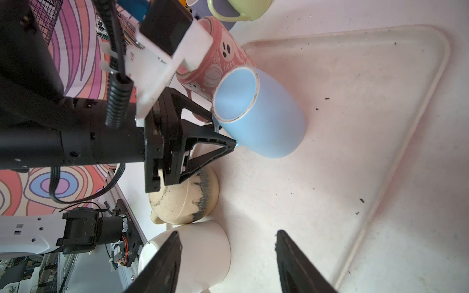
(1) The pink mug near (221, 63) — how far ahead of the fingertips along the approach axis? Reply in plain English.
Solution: Moving straight along its axis, the tool tip reaches the level of the pink mug near (221, 63) after 152 millimeters.
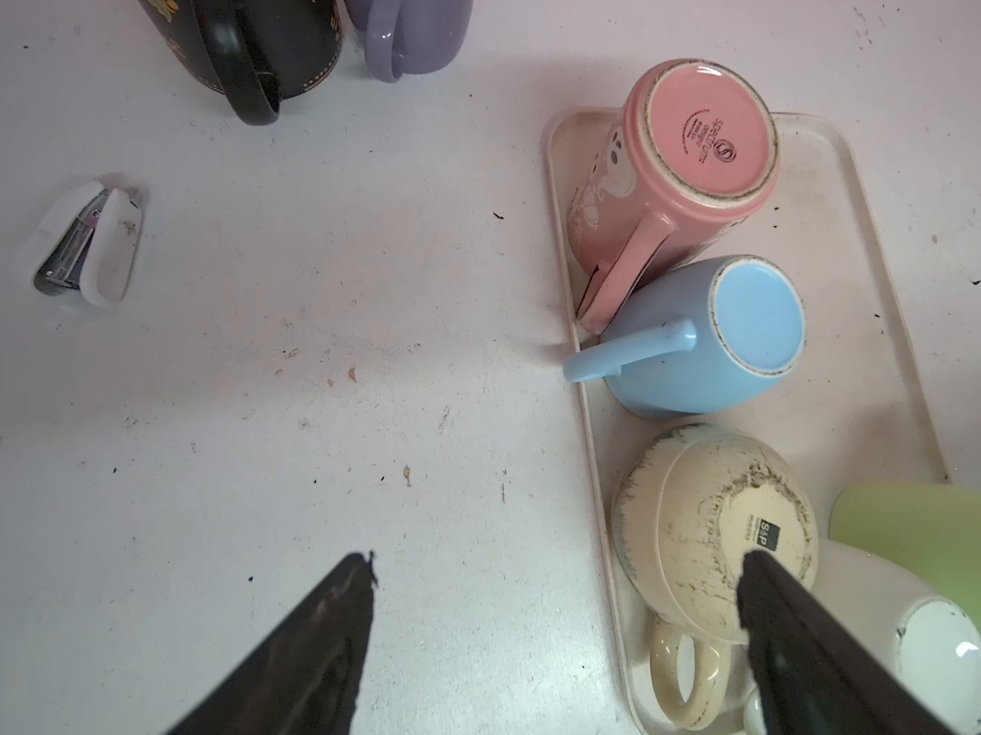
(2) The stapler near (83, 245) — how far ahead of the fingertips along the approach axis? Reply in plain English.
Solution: Moving straight along its axis, the tool tip reaches the level of the stapler near (83, 245) after 174 millimeters.
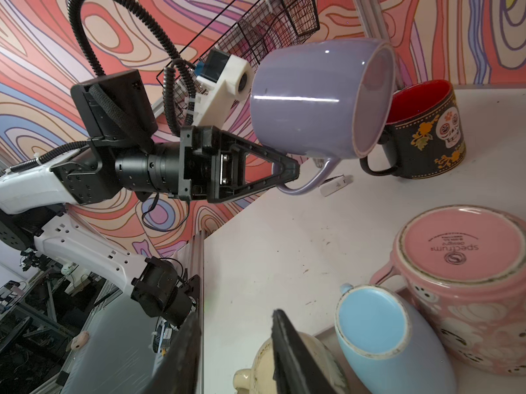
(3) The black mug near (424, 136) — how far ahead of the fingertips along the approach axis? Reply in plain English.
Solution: Moving straight along its axis, the tool tip reaches the level of the black mug near (424, 136) after 269 millimeters.
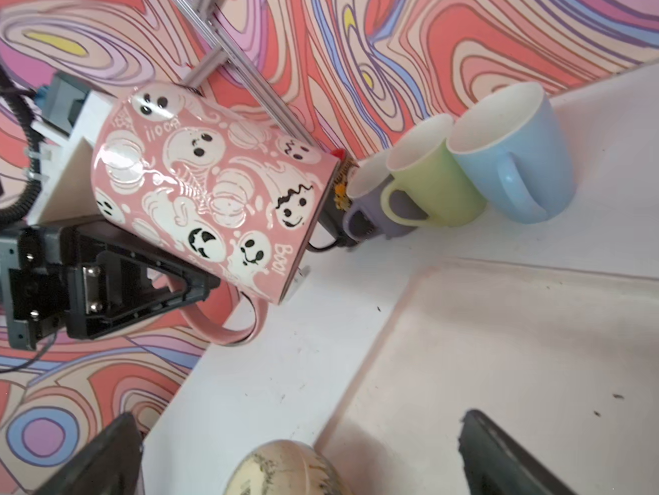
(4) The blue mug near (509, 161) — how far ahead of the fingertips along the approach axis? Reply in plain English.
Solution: Moving straight along its axis, the tool tip reaches the level of the blue mug near (509, 161) after 198 millimeters.
